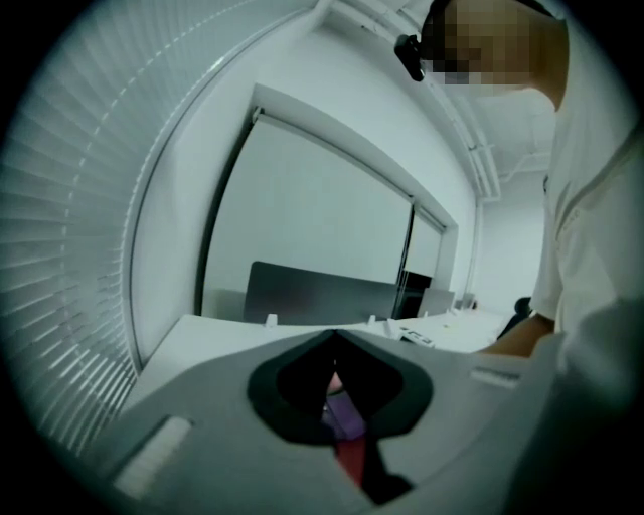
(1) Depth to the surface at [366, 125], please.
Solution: Approx. 777 mm.
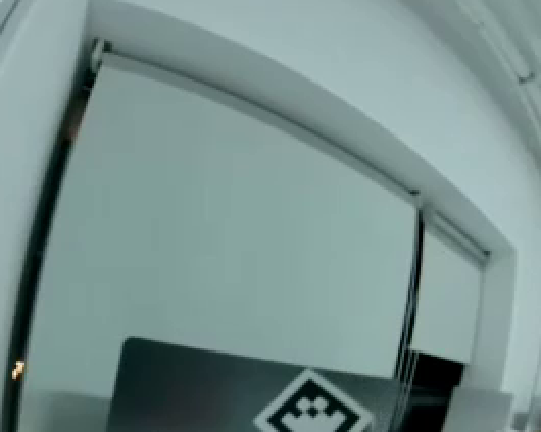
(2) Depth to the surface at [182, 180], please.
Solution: Approx. 845 mm.
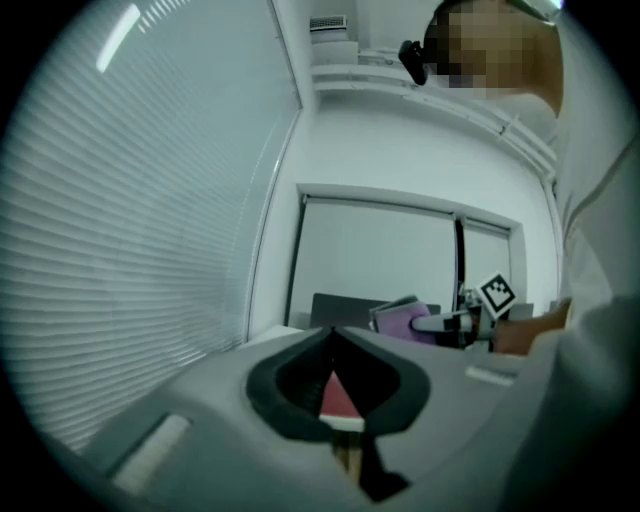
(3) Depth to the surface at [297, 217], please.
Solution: Approx. 1321 mm.
